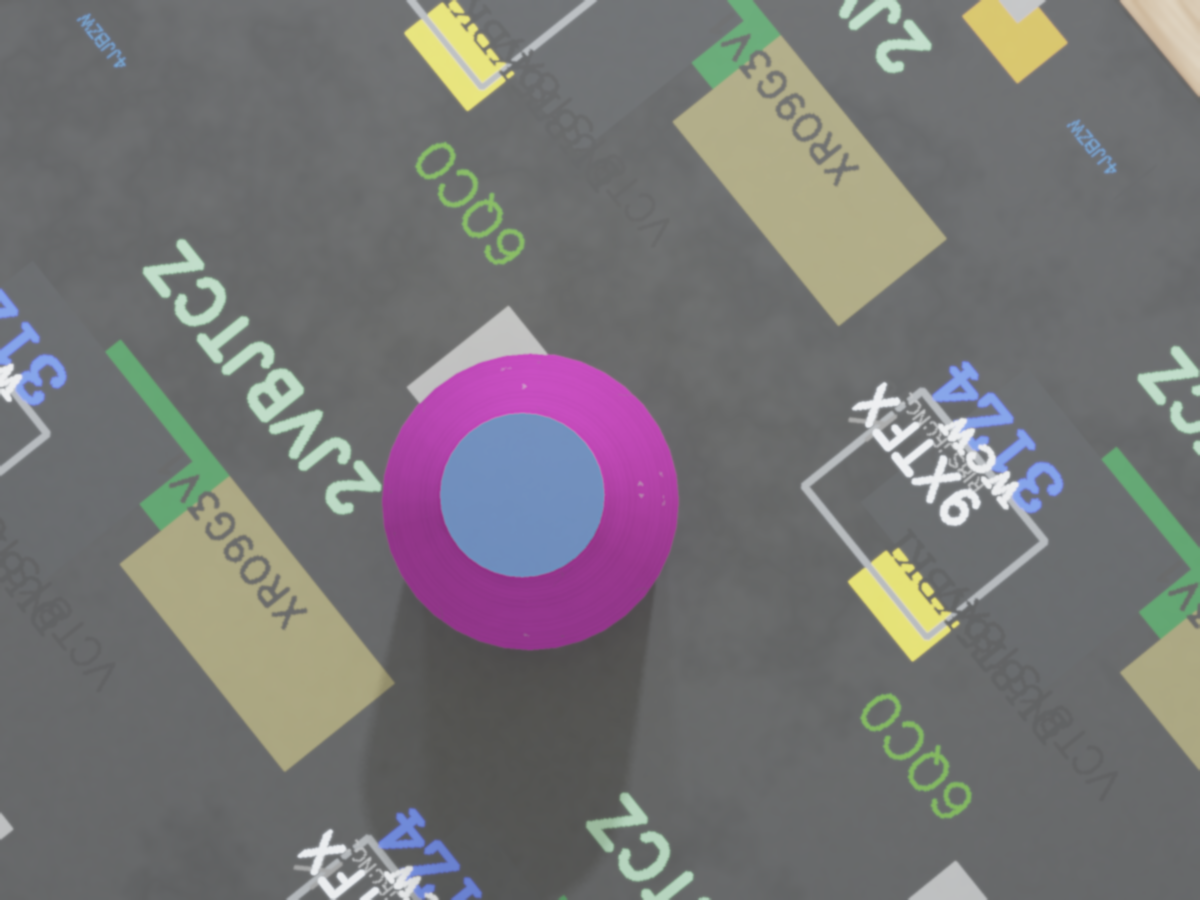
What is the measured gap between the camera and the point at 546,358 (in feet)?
1.562

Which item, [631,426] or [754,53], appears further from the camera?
[754,53]

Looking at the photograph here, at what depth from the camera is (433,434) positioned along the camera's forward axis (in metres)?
0.464

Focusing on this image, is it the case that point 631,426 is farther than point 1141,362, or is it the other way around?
point 1141,362

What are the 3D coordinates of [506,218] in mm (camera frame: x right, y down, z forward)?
(-23, -58, 589)

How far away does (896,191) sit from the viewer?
1.933 ft

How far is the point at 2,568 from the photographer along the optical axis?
0.585 m

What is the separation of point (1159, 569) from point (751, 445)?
0.349ft

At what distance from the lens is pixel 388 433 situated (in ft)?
1.924

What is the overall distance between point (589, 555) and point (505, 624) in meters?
0.027

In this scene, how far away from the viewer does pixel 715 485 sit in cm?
58.6

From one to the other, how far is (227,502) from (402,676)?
6.2cm

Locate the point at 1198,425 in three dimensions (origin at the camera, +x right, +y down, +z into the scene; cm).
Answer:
(15.0, -0.6, 58.6)

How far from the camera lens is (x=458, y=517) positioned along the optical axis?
429mm

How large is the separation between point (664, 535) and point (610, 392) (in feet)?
0.101

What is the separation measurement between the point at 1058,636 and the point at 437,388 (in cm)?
19.1

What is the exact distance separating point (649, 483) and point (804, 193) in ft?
0.486

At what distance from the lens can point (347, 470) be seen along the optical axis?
1.922ft

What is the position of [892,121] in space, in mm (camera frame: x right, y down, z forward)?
(74, -83, 590)

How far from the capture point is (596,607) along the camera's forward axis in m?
0.467
